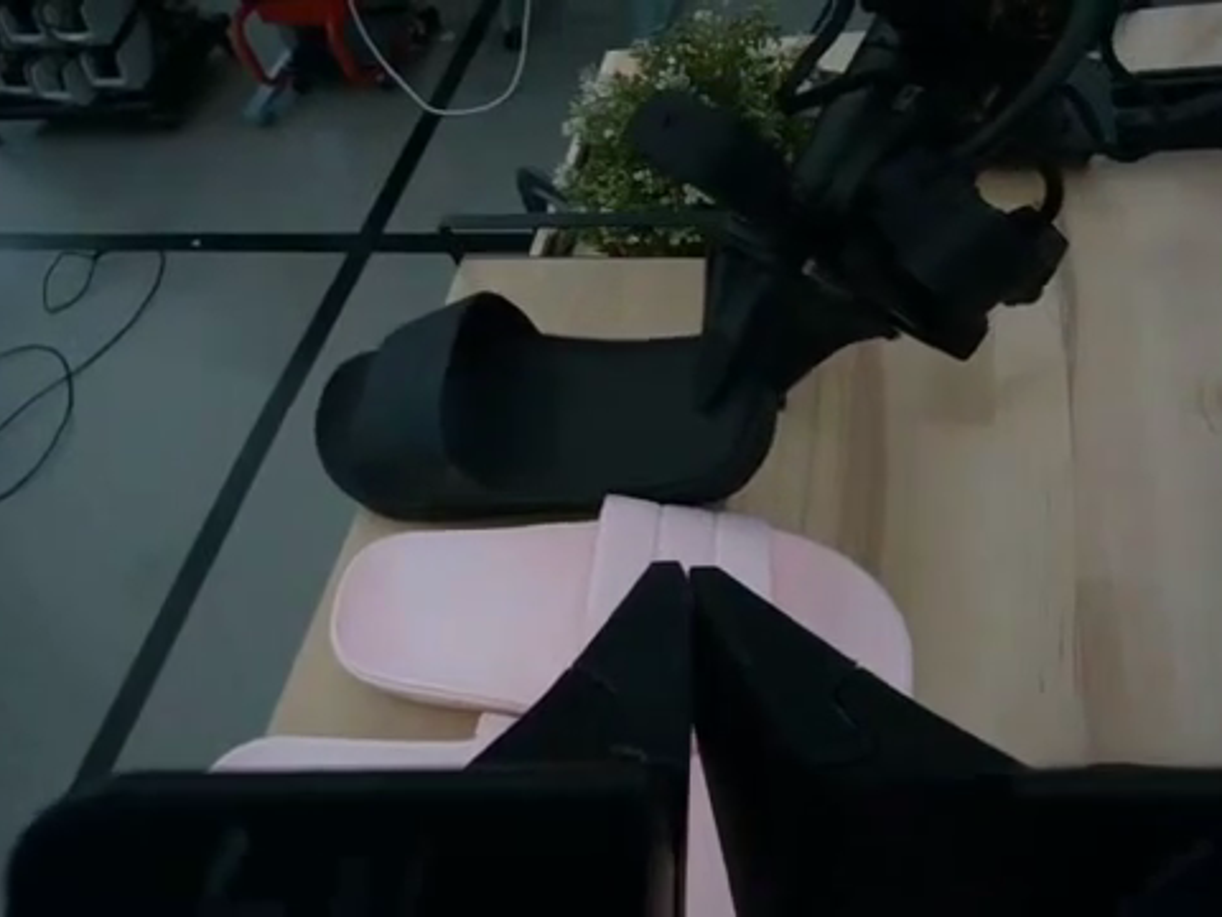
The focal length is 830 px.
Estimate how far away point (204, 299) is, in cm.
227.1
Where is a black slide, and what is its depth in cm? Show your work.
Pixel: (492, 419)
Endpoints: (317, 416), (767, 388)
Size in the image = sqrt((767 - 317)^2 + (416 - 388)^2) = 451 px
Actual size ≈ 22.3 cm
Depth = focal length * actual size / size in the image = 830 * 22.3 / 451 = 41.0 cm
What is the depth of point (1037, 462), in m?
0.536
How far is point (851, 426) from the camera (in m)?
0.580
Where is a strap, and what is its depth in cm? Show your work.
Pixel: (400, 434)
Endpoints: (398, 479), (474, 295)
Size in the image = sqrt((474 - 398)^2 + (479 - 295)^2) = 199 px
Actual size ≈ 9.8 cm
Depth = focal length * actual size / size in the image = 830 * 9.8 / 199 = 40.9 cm
